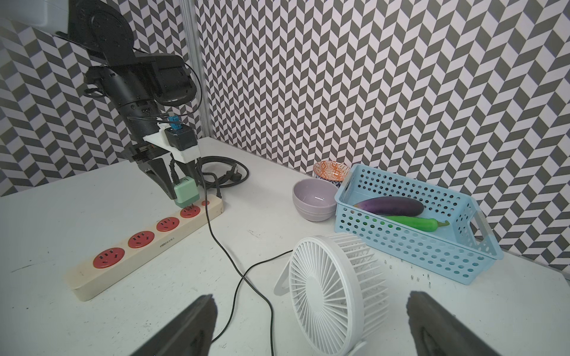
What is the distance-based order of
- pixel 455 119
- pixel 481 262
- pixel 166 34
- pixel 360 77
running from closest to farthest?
pixel 481 262 → pixel 455 119 → pixel 360 77 → pixel 166 34

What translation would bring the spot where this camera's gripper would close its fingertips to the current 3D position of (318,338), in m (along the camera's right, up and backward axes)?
(0.023, -0.114, -0.133)

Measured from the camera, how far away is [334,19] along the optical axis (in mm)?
470

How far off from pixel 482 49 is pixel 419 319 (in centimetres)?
50.1

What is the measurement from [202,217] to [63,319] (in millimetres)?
218

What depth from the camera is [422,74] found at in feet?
1.394

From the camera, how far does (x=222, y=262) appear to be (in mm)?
355

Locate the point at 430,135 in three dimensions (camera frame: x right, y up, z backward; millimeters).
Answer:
(316, 103, -461)

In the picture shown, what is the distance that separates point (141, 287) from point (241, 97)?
597 millimetres

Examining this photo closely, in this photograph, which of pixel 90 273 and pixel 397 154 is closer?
pixel 90 273

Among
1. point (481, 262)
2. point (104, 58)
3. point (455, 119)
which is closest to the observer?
point (104, 58)

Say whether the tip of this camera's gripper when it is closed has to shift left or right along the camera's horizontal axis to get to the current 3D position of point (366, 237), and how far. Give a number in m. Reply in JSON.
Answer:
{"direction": "right", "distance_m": 0.140}

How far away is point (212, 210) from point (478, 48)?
0.601 m

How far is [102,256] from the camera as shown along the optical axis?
12.19 inches

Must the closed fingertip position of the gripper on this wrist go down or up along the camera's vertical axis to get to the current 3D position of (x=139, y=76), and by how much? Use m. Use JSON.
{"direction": "up", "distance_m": 0.204}

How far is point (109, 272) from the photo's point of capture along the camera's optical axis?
29.7cm

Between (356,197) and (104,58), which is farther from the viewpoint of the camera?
(356,197)

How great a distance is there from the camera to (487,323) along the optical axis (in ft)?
1.047

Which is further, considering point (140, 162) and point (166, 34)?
point (166, 34)

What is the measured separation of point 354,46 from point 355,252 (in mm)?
451

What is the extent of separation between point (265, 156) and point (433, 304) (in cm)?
71.5

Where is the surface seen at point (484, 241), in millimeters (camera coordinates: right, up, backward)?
(350, -99, -366)

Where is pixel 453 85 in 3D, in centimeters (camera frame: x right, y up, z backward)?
(32.5, 18.8, -40.7)

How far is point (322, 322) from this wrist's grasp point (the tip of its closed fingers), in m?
0.159

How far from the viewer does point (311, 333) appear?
0.779 feet

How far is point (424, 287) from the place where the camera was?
355 mm

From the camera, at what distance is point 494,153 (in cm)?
41.5
